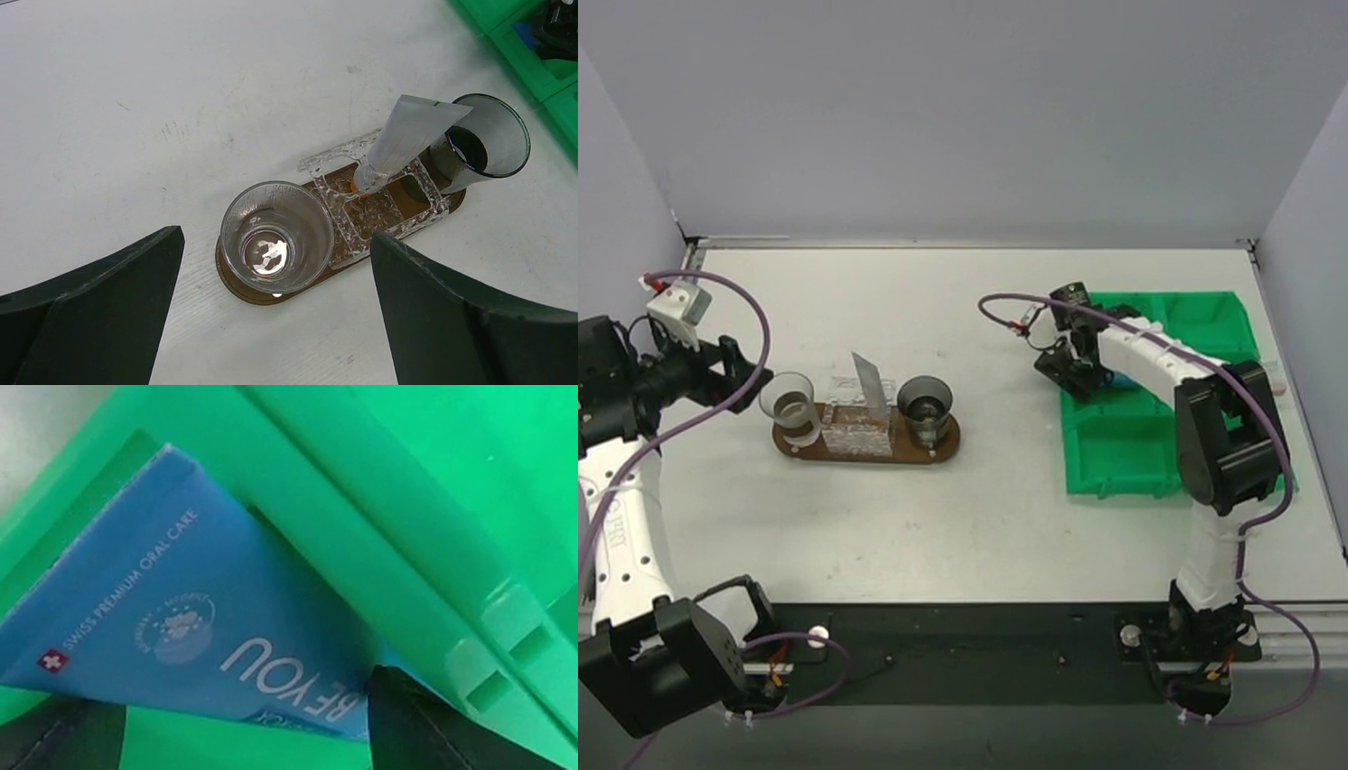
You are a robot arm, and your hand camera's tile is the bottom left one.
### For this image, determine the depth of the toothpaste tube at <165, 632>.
Around 10.8 centimeters.

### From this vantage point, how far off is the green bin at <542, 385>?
Around 17.7 centimeters.

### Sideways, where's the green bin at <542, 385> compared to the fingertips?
Right: 7.6 centimeters.

